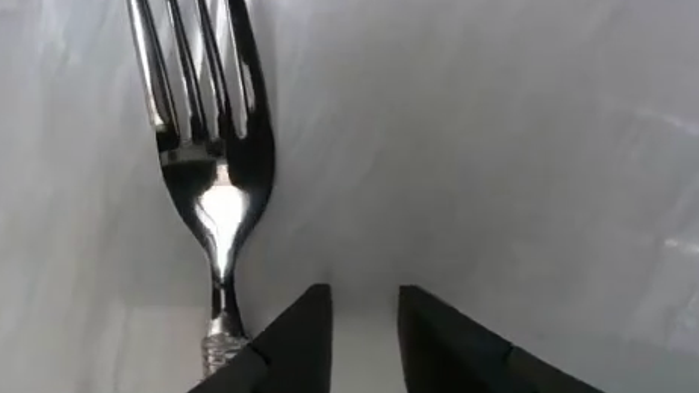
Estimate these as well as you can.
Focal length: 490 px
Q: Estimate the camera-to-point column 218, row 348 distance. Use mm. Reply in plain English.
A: 115 millimeters, roughly.
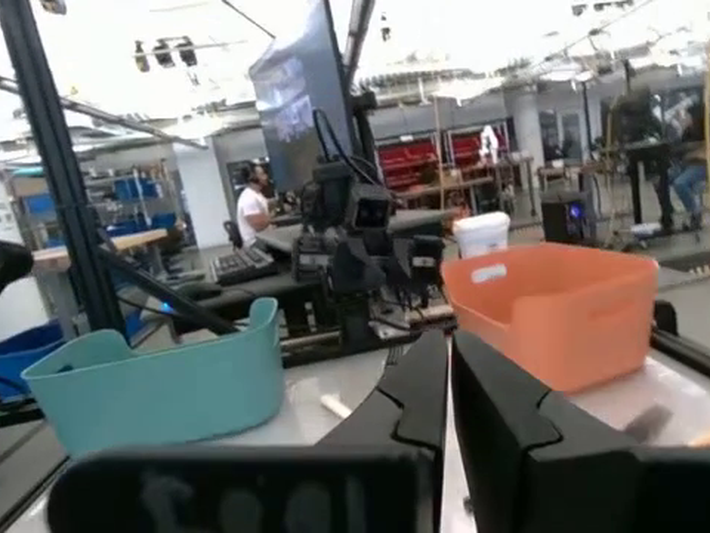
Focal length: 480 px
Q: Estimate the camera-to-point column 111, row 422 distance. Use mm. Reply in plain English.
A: 555 millimeters, roughly.
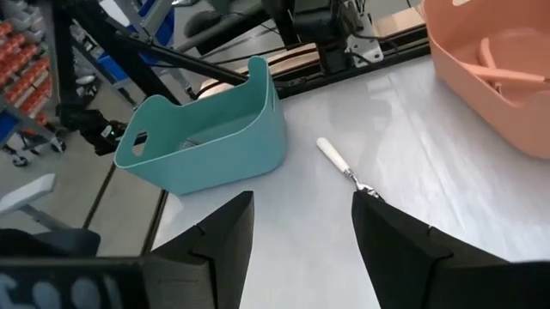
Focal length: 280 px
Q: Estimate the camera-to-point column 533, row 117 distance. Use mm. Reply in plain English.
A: 281 millimeters, roughly.
